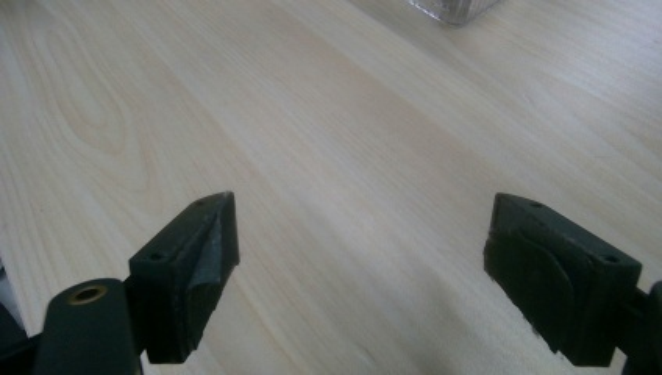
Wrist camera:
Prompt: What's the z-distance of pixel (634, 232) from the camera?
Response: roughly 139 mm

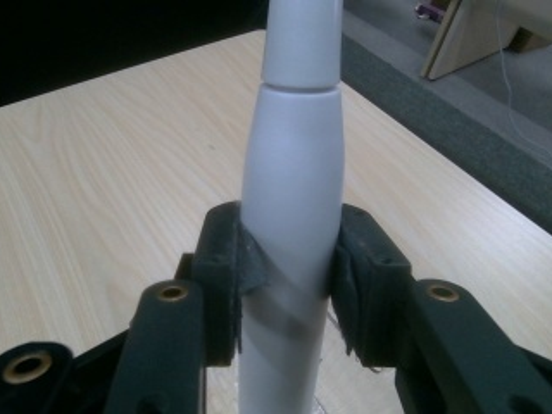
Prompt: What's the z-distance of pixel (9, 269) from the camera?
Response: roughly 294 mm

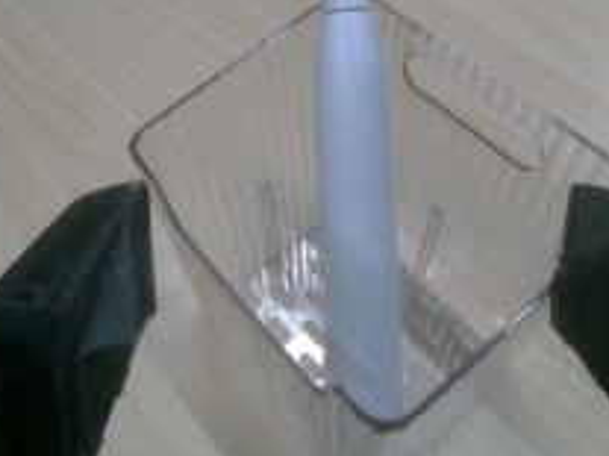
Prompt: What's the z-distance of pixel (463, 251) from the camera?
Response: roughly 239 mm

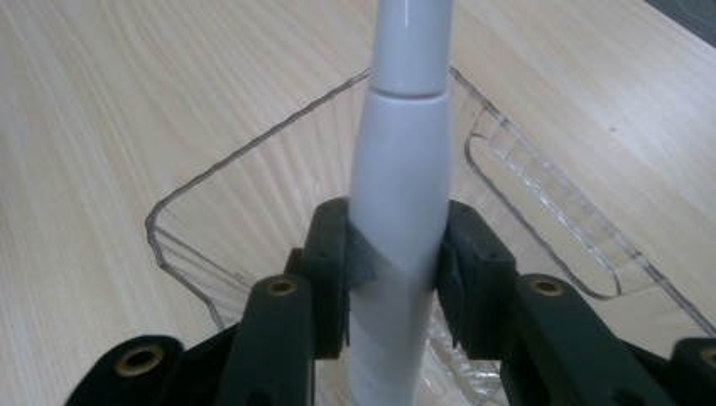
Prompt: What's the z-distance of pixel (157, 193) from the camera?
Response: roughly 217 mm

